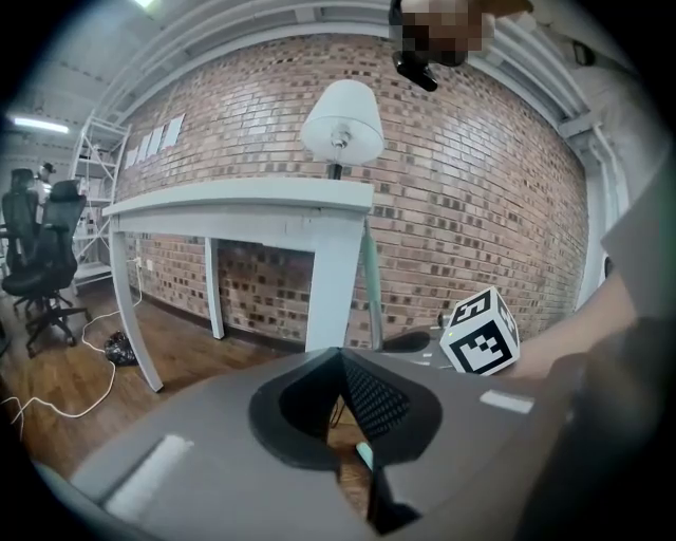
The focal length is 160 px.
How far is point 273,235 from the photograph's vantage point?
180 mm

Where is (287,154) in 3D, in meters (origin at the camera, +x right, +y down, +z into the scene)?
(-0.253, -0.596, 0.699)

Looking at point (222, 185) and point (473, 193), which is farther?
point (473, 193)

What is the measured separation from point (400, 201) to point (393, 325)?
0.659m

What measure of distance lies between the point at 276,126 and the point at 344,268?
991 millimetres

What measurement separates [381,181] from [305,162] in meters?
0.391

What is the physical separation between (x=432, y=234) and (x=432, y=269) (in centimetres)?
18.8

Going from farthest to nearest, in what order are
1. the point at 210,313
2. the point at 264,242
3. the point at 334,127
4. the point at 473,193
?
the point at 210,313, the point at 473,193, the point at 334,127, the point at 264,242

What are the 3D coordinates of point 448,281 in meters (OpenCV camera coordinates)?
(0.613, 0.065, 0.770)

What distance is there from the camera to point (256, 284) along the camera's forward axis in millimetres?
827

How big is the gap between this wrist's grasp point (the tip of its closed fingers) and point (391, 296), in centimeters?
74.9

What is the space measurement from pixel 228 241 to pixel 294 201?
0.854 metres

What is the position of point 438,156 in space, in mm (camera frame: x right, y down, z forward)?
(543, -602, 655)

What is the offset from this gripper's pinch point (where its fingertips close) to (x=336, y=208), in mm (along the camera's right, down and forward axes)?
(-8, -118, 52)

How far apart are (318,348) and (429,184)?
882mm

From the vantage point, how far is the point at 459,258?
745 mm

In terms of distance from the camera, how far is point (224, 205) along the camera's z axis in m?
0.176

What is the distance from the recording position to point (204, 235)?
19.1cm

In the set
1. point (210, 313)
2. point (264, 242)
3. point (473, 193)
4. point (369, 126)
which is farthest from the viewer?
point (210, 313)

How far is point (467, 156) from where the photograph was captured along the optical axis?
2.090ft

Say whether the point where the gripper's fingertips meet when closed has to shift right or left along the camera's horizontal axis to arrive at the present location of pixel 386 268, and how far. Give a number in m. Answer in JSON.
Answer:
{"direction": "right", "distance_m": 0.239}

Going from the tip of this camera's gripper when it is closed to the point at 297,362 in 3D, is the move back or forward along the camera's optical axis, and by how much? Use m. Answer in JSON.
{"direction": "back", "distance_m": 0.028}

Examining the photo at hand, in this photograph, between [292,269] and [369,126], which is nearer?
[369,126]

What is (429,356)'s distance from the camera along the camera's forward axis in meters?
0.174

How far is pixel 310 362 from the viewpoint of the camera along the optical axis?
0.083 m

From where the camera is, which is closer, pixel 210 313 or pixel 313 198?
pixel 313 198

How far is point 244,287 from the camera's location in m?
0.836
